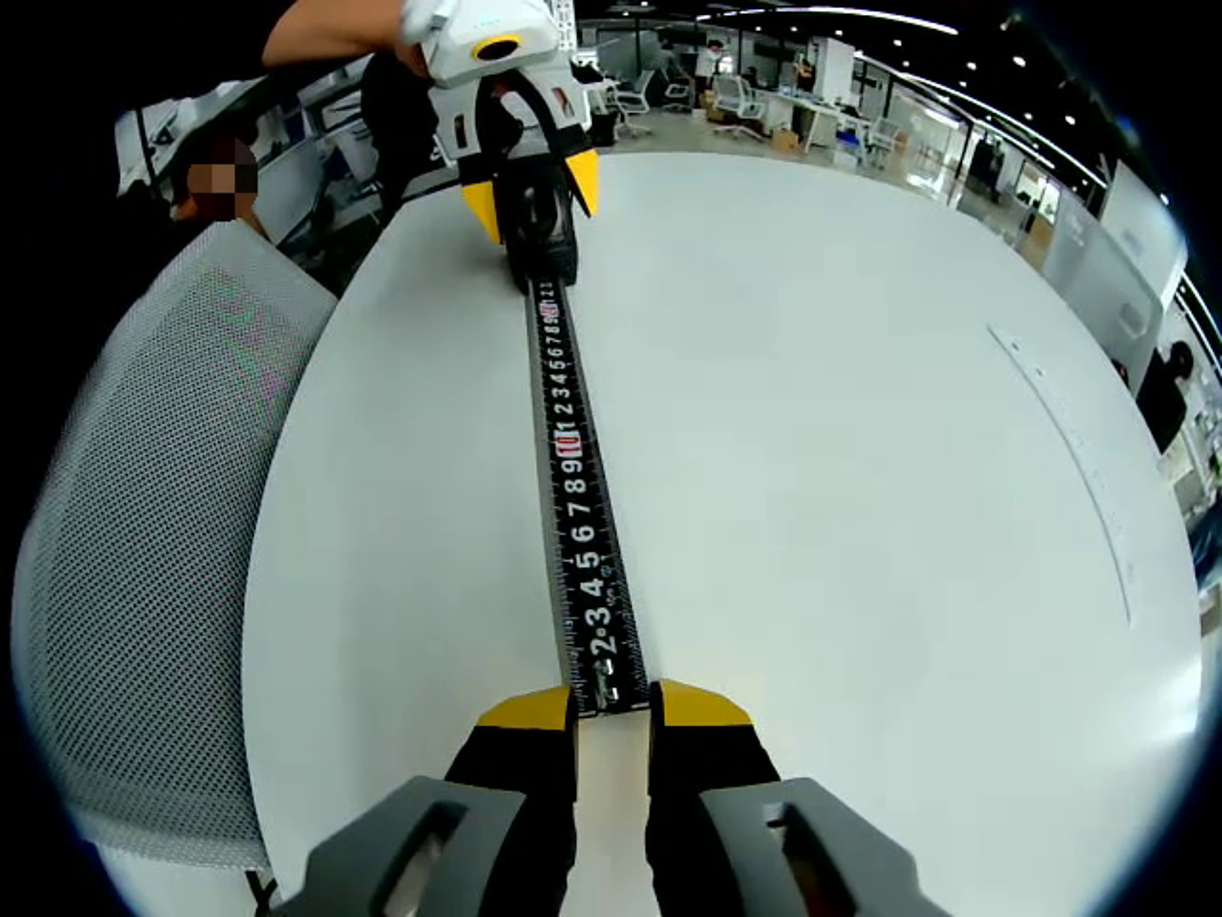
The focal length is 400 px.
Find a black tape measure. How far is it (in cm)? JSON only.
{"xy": [608, 679], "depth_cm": 11.4}
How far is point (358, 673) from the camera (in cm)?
12.7
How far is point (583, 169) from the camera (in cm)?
20.4
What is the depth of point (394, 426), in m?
0.184
